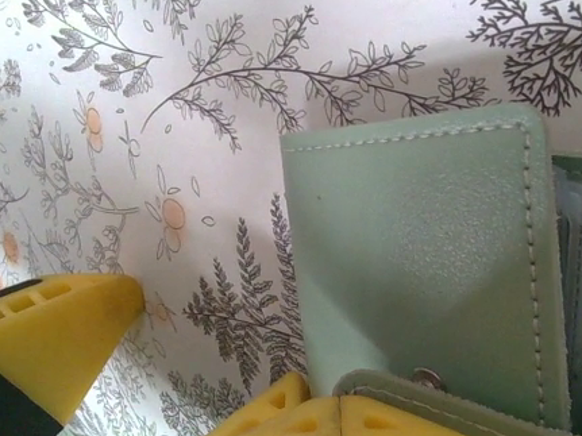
- What depth does the camera see the spot at pixel x=154, y=110 at? Round it.
- 0.18 m
- How distant is the spot at pixel x=154, y=110 from the spot at pixel x=173, y=254? Round it.
- 0.05 m
- From the camera, how far is the spot at pixel x=228, y=216? Round it.
- 0.17 m
- The spot at pixel x=415, y=137 and the spot at pixel x=78, y=370: which one is nearer to the camera?
- The spot at pixel x=415, y=137
- camera to the spot at pixel x=173, y=254 distance pls
Round it.
- 0.19 m
